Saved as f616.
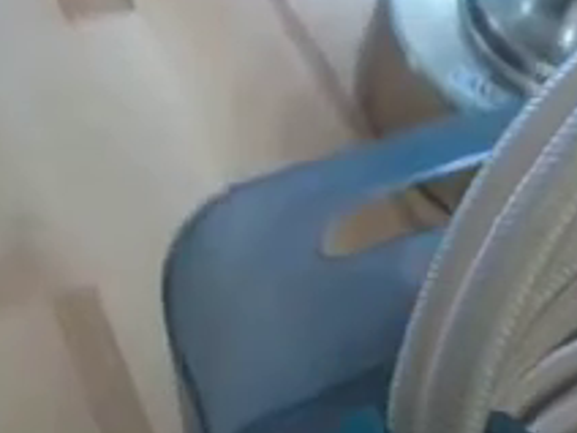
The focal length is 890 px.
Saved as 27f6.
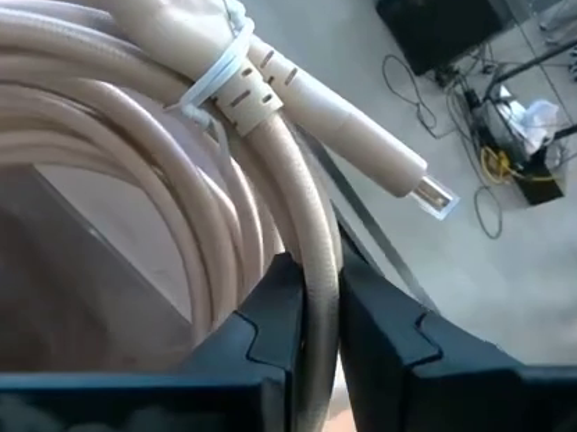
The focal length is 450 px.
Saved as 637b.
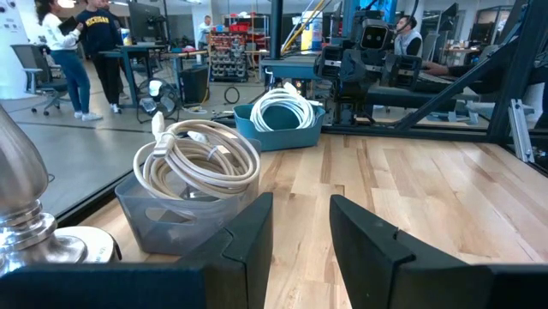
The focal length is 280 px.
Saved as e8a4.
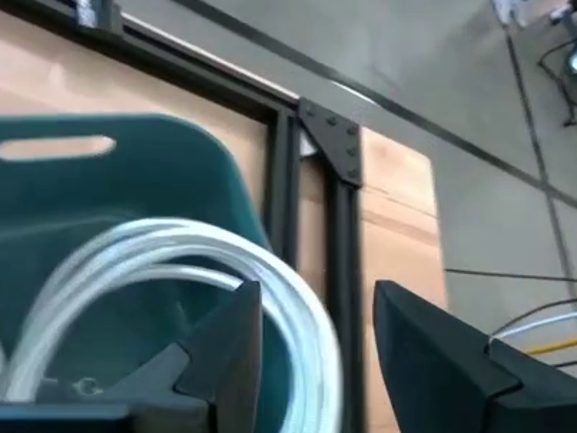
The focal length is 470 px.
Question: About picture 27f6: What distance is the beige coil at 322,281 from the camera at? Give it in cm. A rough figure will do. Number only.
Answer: 9

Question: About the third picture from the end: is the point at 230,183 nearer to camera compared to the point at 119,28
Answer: no

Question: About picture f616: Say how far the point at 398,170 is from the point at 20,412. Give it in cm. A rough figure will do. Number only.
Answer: 11

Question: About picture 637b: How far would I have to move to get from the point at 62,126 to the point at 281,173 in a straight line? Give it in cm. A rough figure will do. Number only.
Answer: 349

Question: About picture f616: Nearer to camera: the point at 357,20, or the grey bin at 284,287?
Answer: grey bin at 284,287

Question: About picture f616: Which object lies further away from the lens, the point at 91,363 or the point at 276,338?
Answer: point at 91,363

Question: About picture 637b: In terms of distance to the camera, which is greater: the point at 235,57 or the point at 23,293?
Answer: point at 235,57

